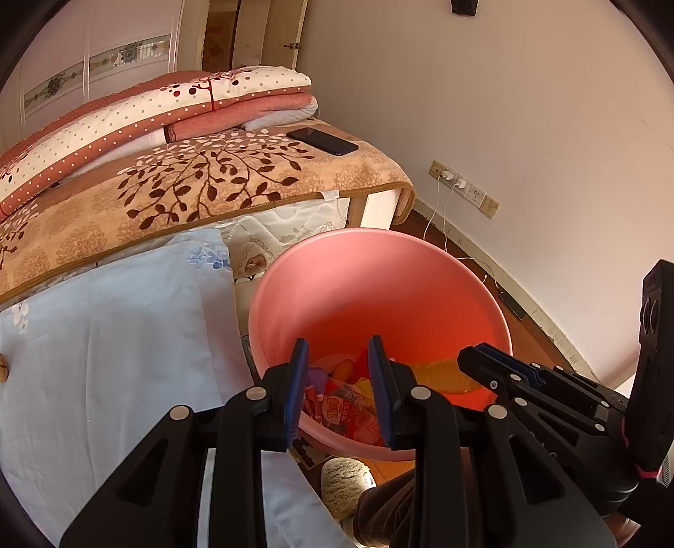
Is there a pink plastic bin in this image? Write 1 for yes and 0 for no. -> 1
Is the gap between the camera and the dark phone smaller than 200 millimetres? Write 1 for yes and 0 for no. -> 0
Where in the image can you see a bed? -> (190, 190)
